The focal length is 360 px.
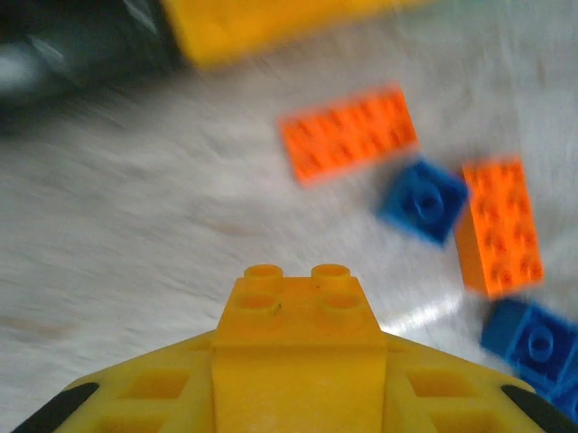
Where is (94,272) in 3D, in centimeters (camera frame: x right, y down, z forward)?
(-9.3, 2.6, 16.4)

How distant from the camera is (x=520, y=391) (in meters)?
0.060

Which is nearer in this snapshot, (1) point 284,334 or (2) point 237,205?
(1) point 284,334

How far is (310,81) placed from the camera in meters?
0.178

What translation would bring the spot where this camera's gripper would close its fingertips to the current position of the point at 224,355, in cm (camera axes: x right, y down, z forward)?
(-1.4, -0.9, -2.8)

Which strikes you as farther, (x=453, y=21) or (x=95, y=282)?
(x=453, y=21)

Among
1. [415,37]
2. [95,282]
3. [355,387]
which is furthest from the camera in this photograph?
[415,37]

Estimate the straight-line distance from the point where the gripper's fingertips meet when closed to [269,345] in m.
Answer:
0.030

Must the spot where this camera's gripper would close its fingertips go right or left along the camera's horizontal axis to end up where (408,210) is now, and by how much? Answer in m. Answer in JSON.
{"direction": "right", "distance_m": 0.052}

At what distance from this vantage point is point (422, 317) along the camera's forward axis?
0.185m

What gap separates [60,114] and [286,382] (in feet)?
0.541

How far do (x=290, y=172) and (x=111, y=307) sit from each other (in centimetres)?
10.6

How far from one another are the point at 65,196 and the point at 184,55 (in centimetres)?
8.7

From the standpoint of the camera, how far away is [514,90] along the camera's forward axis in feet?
0.632

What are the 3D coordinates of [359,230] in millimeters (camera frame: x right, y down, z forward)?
(34, 7, 181)

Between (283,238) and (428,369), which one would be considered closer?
(428,369)

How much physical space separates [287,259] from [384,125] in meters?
0.080

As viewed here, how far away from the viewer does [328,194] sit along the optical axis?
0.587ft

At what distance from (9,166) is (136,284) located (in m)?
0.079

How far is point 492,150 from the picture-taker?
0.191m

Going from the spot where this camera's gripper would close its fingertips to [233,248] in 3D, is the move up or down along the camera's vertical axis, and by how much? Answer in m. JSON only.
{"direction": "up", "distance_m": 0.020}

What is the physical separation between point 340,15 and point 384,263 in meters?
0.118

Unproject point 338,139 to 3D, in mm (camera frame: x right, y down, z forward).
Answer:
(21, -37, 169)

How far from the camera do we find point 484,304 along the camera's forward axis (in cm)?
18.9

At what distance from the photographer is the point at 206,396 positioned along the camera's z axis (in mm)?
62

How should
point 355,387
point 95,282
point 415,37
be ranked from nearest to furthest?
point 355,387, point 95,282, point 415,37

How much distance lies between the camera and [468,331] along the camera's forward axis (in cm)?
18.8
